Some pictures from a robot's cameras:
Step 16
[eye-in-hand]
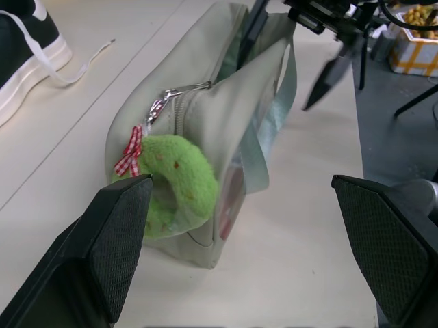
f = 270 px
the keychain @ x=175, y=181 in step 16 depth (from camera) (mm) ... 128
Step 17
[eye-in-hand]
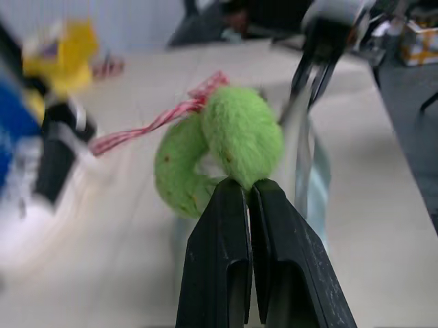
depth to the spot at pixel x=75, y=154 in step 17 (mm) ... 402
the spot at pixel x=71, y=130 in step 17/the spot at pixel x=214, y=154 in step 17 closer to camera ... spot at pixel x=214, y=154 in step 17
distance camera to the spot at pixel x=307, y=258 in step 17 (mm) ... 62
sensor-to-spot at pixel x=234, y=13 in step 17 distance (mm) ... 882
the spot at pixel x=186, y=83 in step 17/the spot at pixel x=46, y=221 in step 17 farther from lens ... spot at pixel x=186, y=83 in step 17
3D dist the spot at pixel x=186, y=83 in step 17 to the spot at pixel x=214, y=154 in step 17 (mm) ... 537
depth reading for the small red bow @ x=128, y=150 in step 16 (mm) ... 136
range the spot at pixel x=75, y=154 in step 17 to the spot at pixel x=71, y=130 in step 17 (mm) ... 37
